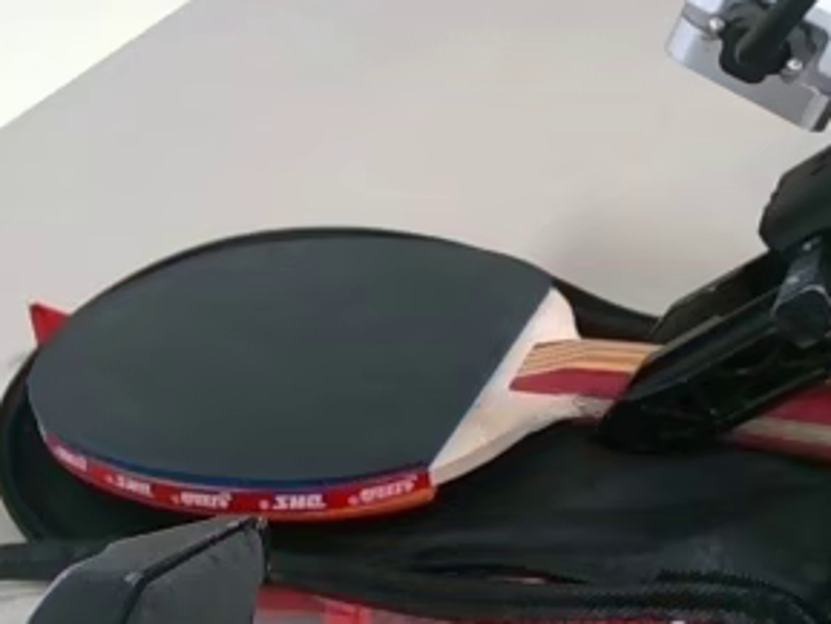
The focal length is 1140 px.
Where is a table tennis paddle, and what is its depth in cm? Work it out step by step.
Pixel: (398, 355)
Endpoints: (30, 376), (628, 376)
Size in the image = 628 - 30 = 598 px
Real size ≈ 18.3 cm
Depth = focal length · real size / size in the image = 1140 · 18.3 / 598 = 34.9 cm
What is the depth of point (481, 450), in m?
0.31
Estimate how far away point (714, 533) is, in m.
0.30
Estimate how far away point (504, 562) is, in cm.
28.8
